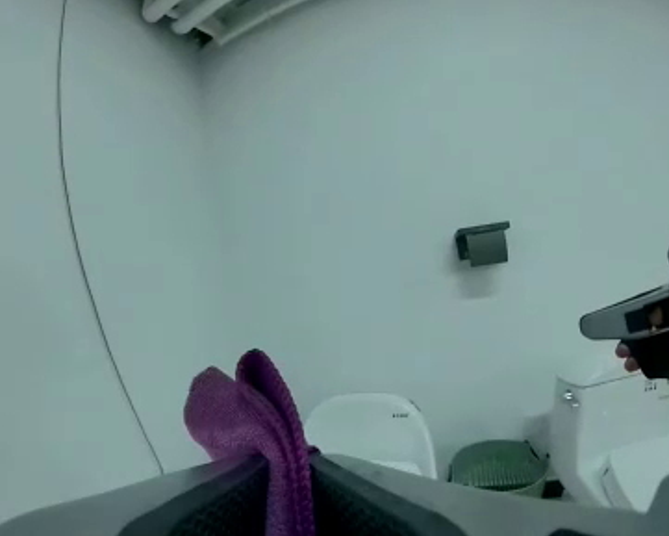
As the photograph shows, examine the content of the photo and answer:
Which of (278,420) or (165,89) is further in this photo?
(165,89)

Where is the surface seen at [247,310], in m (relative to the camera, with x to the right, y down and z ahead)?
(-0.424, 0.204, 1.313)

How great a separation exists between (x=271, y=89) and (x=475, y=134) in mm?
1006

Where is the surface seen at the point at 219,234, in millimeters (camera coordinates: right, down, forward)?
(-569, -181, 1341)

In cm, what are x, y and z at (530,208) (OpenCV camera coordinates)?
(75.8, -24.7, 101.9)

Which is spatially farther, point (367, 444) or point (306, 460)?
point (367, 444)

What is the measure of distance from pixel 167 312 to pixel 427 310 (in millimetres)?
1003

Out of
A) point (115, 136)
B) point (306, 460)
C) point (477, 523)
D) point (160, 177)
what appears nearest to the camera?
point (477, 523)

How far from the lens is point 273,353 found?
1.26 metres

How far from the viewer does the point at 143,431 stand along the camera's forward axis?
68.2 cm

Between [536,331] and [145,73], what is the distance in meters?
2.02

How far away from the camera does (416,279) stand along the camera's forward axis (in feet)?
3.67

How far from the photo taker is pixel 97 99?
0.79m

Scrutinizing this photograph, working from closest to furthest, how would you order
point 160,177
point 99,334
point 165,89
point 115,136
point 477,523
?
point 477,523 < point 99,334 < point 115,136 < point 160,177 < point 165,89

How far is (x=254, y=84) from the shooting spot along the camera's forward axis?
1.42 meters

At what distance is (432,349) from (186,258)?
3.529 feet

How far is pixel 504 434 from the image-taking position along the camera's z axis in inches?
37.41

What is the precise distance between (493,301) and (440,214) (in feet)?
1.28

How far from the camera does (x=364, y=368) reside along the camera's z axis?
3.735 ft

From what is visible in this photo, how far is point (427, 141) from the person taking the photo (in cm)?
114.8

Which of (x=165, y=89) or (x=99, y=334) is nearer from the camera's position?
(x=99, y=334)

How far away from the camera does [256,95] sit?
1.40 metres

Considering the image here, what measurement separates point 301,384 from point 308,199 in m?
0.85
